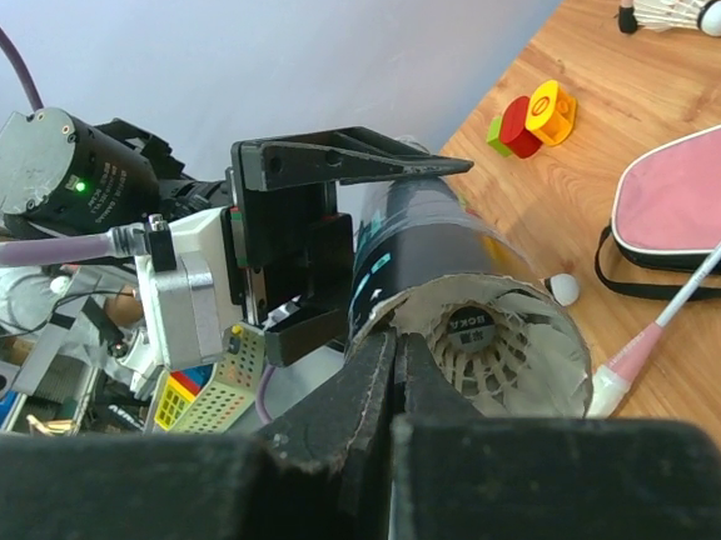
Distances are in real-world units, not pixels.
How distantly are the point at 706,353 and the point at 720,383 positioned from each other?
0.073ft

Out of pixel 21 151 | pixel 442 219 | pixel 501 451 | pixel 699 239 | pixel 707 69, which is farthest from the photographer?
pixel 707 69

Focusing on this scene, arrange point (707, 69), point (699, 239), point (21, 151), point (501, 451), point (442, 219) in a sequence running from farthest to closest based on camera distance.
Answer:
1. point (707, 69)
2. point (699, 239)
3. point (21, 151)
4. point (442, 219)
5. point (501, 451)

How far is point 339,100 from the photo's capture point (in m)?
0.727

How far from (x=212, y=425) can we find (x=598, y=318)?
0.675 meters

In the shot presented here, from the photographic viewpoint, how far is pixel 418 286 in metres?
0.139

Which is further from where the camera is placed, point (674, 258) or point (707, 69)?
point (707, 69)

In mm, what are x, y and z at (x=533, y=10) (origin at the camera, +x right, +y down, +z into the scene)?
(229, -342, 684)

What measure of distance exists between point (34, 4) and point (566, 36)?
1.974 feet

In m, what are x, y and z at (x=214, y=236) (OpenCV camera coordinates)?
(-0.065, -0.015, 0.254)

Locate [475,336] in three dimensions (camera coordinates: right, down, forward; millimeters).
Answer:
(36, 21, 163)

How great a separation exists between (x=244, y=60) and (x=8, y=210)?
1.575 ft

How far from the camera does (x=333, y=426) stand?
0.081 metres

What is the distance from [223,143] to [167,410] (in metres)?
0.463

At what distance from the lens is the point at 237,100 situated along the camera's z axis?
28.09 inches

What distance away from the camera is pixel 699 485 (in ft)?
0.096

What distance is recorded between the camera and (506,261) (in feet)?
0.491

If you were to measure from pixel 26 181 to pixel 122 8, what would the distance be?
0.468m

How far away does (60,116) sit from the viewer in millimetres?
272

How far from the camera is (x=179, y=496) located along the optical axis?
0.032 metres

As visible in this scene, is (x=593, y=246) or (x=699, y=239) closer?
(x=699, y=239)

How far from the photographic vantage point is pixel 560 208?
49.8cm
